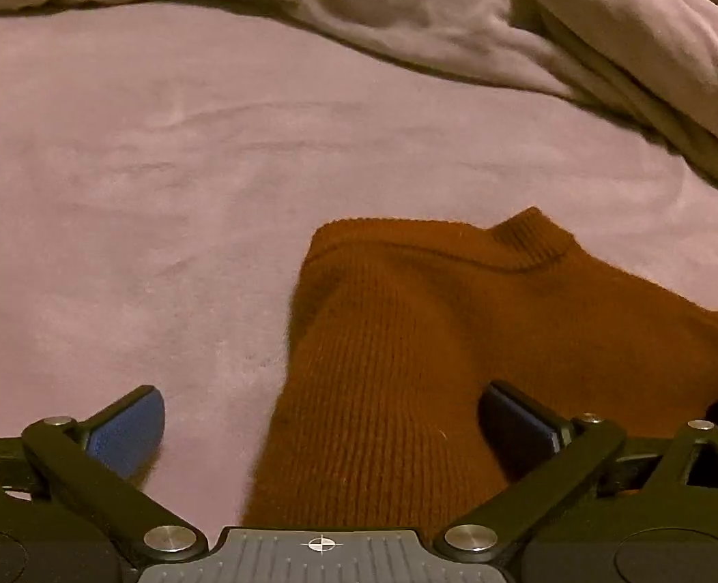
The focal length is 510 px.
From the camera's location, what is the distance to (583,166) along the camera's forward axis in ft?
0.972

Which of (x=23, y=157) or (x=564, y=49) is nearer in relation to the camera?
(x=23, y=157)

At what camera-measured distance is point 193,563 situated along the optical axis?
0.057 metres

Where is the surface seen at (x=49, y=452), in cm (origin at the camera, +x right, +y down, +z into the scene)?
(-5.6, 3.0, 7.7)

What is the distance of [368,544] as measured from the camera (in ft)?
0.209

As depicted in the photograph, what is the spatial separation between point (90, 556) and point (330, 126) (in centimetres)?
26.7

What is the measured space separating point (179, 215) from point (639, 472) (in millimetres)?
201

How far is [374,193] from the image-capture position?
24.5 cm

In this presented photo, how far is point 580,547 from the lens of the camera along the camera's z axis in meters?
0.059

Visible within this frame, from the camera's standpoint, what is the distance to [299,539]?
0.211ft

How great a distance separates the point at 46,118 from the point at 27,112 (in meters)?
0.021

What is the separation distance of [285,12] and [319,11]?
0.048 meters

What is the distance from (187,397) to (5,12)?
0.529m

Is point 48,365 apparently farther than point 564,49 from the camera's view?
No

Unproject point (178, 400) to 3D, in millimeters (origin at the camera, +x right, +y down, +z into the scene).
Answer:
(-58, 36, 156)

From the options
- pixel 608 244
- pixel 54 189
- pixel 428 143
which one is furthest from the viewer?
pixel 428 143

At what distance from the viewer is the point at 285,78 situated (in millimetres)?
325

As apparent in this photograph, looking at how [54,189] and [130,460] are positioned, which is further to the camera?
[54,189]

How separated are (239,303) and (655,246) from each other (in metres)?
0.221

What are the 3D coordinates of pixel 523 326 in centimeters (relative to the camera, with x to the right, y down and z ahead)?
(5.3, 1.2, 15.9)

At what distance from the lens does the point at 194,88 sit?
0.299 m

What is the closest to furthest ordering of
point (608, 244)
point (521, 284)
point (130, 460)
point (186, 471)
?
1. point (130, 460)
2. point (186, 471)
3. point (521, 284)
4. point (608, 244)

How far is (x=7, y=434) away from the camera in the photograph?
0.132 metres
